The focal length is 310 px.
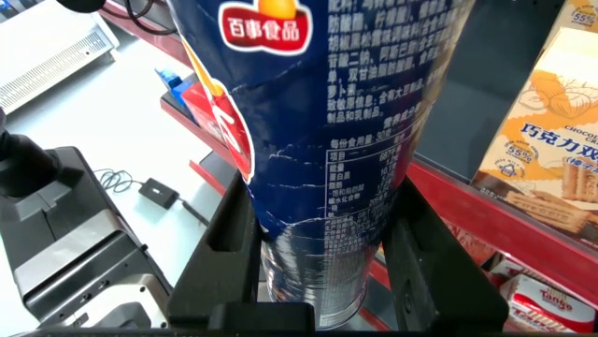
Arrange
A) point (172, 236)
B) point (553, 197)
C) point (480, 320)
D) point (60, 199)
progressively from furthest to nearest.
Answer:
1. point (172, 236)
2. point (60, 199)
3. point (553, 197)
4. point (480, 320)

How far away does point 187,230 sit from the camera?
1.470 metres

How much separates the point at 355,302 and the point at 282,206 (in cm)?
8.1

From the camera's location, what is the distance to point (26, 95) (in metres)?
2.161

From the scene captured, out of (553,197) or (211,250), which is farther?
(553,197)

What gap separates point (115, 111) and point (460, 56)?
7.072 feet

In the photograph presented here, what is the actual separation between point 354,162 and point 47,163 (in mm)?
605

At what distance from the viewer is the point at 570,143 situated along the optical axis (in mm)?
186

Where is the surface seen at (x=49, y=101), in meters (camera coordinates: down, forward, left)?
(-0.491, 2.214, 1.821)

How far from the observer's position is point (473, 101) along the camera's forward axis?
0.345 meters

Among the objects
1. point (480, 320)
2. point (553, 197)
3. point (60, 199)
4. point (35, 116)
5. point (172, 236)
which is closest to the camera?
point (480, 320)

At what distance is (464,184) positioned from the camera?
0.286 m

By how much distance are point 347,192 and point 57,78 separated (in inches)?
112.93

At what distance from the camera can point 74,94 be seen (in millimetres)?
2194

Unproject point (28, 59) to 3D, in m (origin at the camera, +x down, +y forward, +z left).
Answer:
(-0.751, 2.087, 1.862)

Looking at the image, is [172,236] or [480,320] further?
[172,236]

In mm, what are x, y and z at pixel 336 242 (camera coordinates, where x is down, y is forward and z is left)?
(22, 90, -11)

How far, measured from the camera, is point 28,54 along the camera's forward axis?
6.810ft

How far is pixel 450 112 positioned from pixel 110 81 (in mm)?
2457

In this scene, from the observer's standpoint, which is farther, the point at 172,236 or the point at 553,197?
the point at 172,236

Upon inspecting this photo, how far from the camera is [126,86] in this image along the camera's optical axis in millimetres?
2122

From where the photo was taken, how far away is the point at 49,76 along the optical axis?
7.174 ft

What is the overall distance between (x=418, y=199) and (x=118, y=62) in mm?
2744
